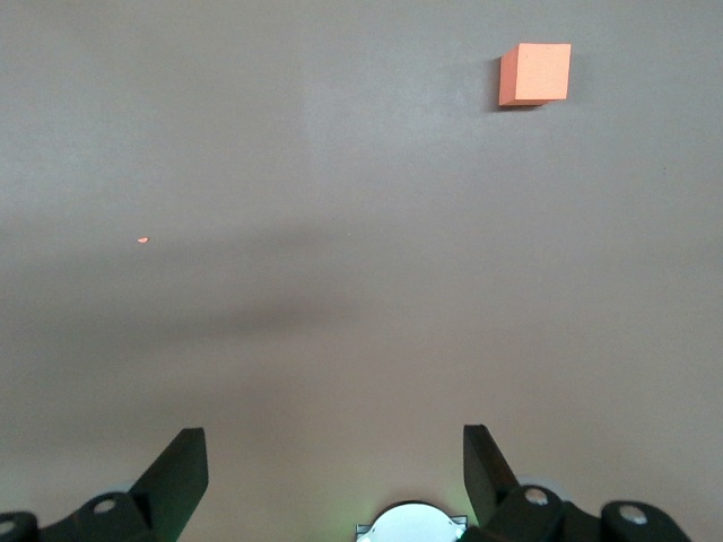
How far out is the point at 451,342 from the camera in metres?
0.641

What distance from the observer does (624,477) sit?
0.701 metres

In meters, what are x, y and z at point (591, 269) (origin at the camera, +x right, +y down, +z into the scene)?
(0.321, -0.005, 0.616)

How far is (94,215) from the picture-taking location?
59.0 centimetres

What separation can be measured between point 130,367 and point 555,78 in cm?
69.2

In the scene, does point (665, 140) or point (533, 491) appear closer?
point (533, 491)

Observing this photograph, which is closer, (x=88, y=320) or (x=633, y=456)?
(x=88, y=320)

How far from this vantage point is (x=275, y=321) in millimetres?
631

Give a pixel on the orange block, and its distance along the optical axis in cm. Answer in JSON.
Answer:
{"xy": [537, 73], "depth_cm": 49.9}

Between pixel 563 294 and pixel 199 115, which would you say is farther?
pixel 563 294

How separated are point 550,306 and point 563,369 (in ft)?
0.343

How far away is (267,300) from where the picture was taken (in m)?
0.623

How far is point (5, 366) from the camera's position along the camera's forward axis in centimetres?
64.4

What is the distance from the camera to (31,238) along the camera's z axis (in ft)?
1.960

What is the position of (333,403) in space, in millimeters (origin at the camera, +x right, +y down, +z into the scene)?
(-46, 199, 664)

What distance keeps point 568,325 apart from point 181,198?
576 millimetres

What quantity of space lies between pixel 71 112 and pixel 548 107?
615mm

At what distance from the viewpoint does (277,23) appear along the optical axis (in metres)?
0.534
